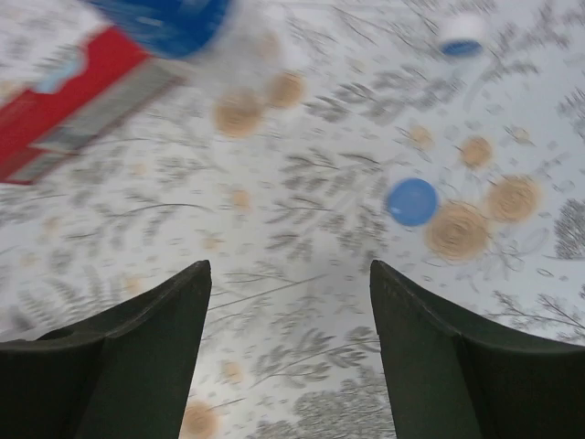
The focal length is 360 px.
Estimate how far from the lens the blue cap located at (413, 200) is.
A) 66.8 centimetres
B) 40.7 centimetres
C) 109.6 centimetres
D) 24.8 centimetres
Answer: D) 24.8 centimetres
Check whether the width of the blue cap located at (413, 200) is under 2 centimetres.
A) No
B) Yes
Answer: A) No
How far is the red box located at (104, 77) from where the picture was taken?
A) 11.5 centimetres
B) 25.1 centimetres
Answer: B) 25.1 centimetres
